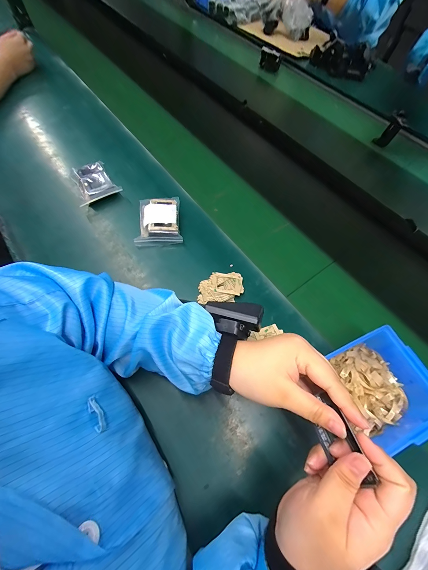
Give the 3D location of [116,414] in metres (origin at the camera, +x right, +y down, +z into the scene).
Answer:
(-0.105, 0.139, 0.250)

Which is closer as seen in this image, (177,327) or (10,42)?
(177,327)

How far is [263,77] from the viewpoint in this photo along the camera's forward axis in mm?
798

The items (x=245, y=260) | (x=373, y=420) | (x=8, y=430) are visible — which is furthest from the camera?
(x=245, y=260)

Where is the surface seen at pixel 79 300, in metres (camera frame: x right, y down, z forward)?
(-0.155, 0.018, 0.269)

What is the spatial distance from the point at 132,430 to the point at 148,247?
0.309 meters

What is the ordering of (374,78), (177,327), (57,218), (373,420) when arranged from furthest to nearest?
1. (374,78)
2. (57,218)
3. (373,420)
4. (177,327)

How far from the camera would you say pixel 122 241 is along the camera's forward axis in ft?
1.503

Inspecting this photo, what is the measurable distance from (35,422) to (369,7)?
1.303 meters

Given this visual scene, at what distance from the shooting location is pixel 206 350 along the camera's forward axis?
9.86 inches

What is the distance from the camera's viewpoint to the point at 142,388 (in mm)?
337

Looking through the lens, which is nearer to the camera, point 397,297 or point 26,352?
point 26,352

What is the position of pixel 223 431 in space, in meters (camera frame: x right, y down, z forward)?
(0.014, 0.204, 0.326)

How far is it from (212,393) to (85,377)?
178 mm

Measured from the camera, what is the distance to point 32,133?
1.982ft

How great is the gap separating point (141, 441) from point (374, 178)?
837 mm

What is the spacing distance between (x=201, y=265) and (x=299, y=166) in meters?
0.565

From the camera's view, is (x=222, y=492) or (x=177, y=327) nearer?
(x=177, y=327)

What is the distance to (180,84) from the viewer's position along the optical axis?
0.773m

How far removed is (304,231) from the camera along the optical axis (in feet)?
2.467

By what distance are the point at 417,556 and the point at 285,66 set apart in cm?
115.5

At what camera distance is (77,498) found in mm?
182

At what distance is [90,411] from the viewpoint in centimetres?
22.5
